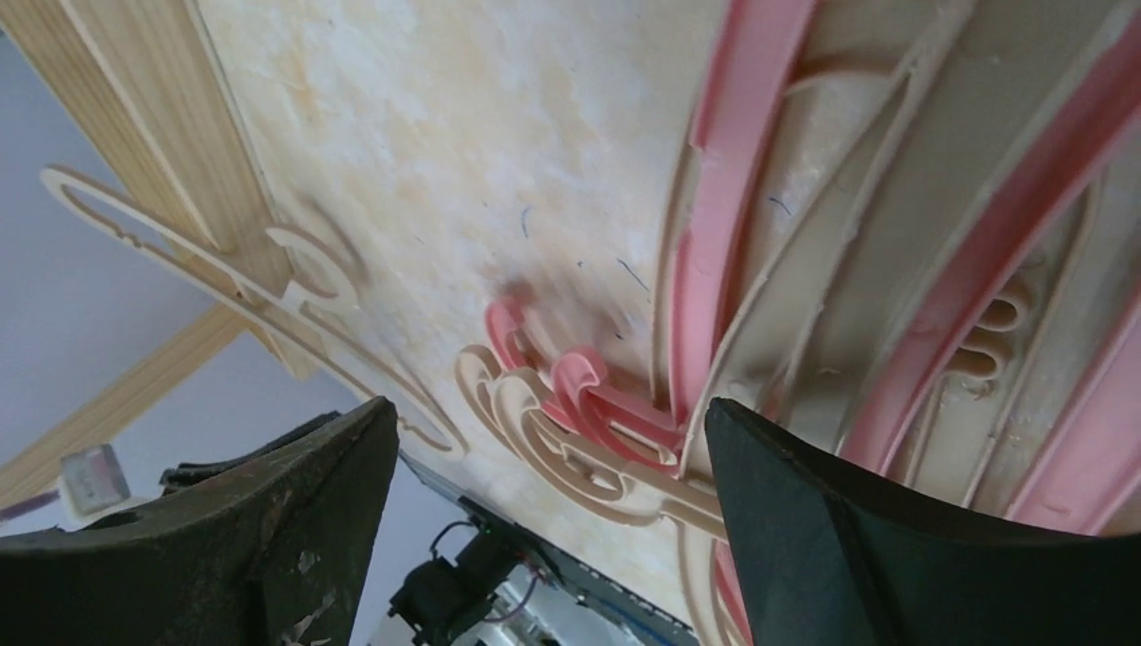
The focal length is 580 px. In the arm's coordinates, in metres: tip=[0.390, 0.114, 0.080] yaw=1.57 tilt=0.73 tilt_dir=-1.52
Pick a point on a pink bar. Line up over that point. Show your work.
Pink bar: pixel (1099, 115)
Where the gripper would land: (668, 298)
Gap right in the image ~ 0.059 m
Gap up in the image ~ 0.091 m
Image right, in the arm's axes = (cos(yaw), sin(yaw)) = (cos(1.57), sin(1.57)) = (0.001, 1.000)
Image up, in the arm's axes = (-sin(yaw), cos(yaw)) = (-1.000, 0.001)
Move = gap right * image right + gap up * image up = 0.059 * (0.001, 1.000) + 0.091 * (-1.000, 0.001) = (-0.091, 0.059) m
New position = tip + move = (0.390, 0.114) + (-0.091, 0.059) = (0.299, 0.173) m
Distance to move = sqrt((-0.091)**2 + 0.059**2) = 0.108 m
Lined up before the move (within 0.02 m)? 0.108 >= 0.02, so no
